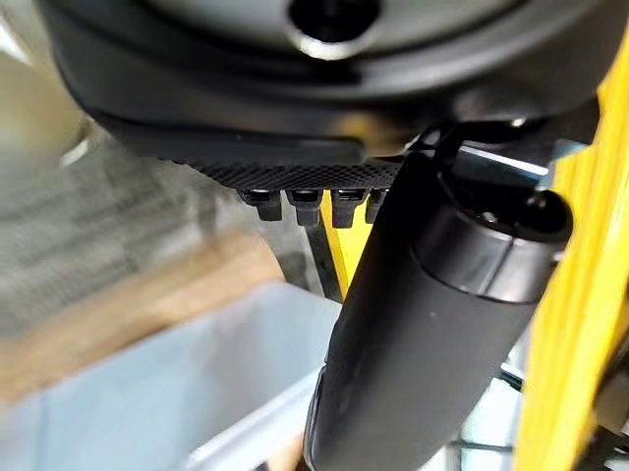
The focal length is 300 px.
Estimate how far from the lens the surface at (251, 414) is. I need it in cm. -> 25 centimetres
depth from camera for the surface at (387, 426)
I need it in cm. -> 9 centimetres
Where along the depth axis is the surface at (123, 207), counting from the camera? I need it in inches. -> 22 inches
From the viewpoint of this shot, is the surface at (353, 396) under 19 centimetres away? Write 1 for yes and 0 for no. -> 1
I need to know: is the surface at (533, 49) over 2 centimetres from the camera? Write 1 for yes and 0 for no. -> 1
